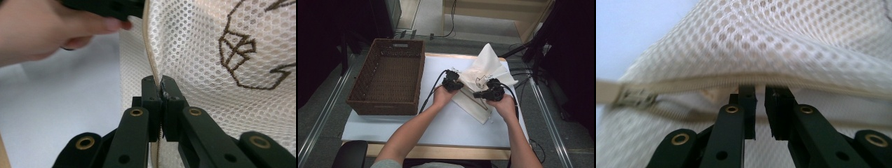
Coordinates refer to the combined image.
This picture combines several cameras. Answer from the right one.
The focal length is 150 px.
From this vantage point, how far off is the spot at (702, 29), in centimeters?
9.8cm
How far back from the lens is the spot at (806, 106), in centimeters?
7.4cm
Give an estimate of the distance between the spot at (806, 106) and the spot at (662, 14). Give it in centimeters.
16.7cm
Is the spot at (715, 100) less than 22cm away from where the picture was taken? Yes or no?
Yes
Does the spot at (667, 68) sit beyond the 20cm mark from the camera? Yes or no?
No
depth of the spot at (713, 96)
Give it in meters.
0.116m
